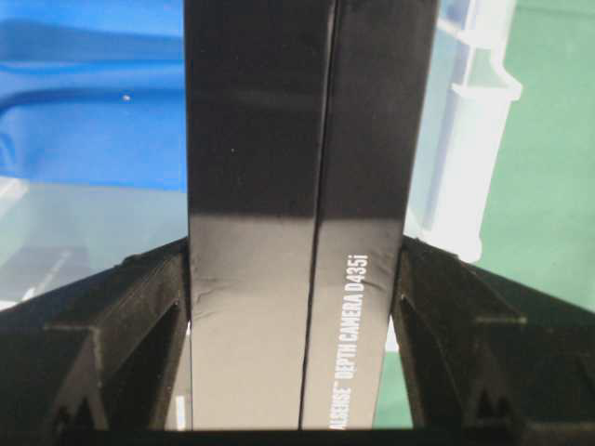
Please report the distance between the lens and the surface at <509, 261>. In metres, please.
0.465
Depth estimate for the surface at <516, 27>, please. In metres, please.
0.397
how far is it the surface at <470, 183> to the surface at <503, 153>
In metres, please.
0.178
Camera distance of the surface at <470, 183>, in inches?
10.7
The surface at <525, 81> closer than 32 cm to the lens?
no
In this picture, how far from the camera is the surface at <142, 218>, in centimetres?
44.5
